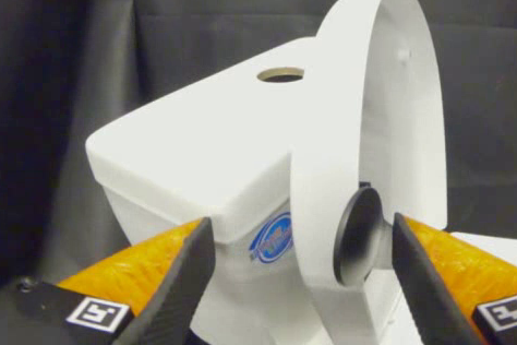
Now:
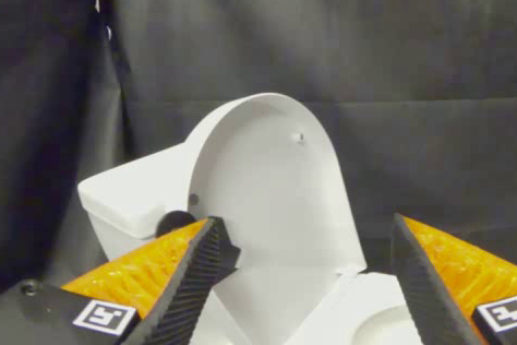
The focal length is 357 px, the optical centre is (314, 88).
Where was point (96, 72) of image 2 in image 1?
out of view
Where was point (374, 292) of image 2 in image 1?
hidden
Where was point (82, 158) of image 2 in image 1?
[81, 91]
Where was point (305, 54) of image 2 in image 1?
out of view
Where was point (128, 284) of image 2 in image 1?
on the gripper
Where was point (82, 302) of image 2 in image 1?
on the gripper
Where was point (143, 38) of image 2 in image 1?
out of view
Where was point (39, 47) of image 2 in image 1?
out of view
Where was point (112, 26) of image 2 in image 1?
out of view
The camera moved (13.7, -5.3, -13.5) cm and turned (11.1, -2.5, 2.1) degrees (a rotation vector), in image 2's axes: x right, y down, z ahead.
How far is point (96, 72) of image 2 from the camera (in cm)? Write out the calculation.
Same point in image 1: out of view, so can't triangulate
Depth ≈ 66.7 cm
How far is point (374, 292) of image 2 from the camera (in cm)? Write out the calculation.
Same point in image 1: hidden, so can't triangulate
Depth ≈ 48.1 cm
